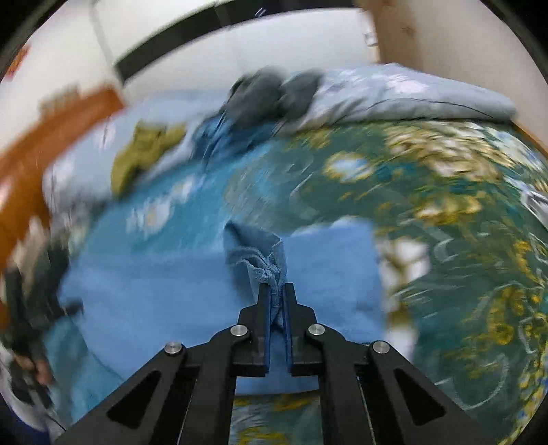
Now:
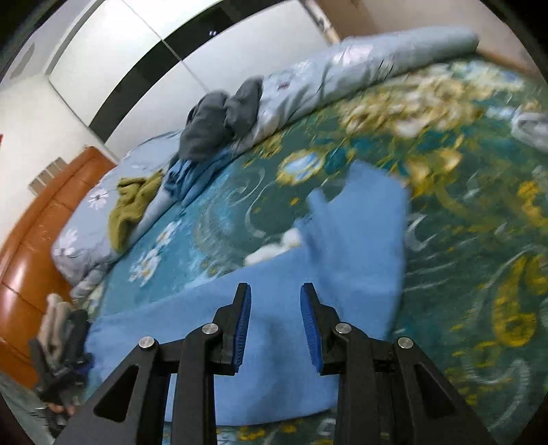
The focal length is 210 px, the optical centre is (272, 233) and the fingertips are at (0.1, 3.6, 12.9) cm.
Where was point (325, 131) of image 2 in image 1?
[372, 145]
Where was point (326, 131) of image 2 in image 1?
[373, 145]
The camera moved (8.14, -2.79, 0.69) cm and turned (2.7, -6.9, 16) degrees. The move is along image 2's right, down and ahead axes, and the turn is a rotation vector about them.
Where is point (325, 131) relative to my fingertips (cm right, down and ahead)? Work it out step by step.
In image 1: (372, 145)
Lens distortion: too large to triangulate
Depth: about 29.4 cm
Right of the camera: about 8.3 cm
Down from the camera: about -16.1 cm
Offset = (right, down, depth) - fingertips = (8.3, -16.1, 29.4) - (0.1, 3.6, 12.9) = (8.2, -19.7, 16.5) cm
If I closed now, would that point be between the fingertips? no
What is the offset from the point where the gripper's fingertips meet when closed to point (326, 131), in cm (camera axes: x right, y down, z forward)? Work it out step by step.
In image 1: (373, 145)
Lens distortion: too large to triangulate
Depth: about 29.3 cm
Right of the camera: about 8.5 cm
Down from the camera: about -16.1 cm
Offset = (right, down, depth) - fingertips = (8.5, -16.1, 29.3) - (0.1, 3.6, 12.9) = (8.4, -19.7, 16.4) cm
If I closed now, would that point be between the fingertips? no
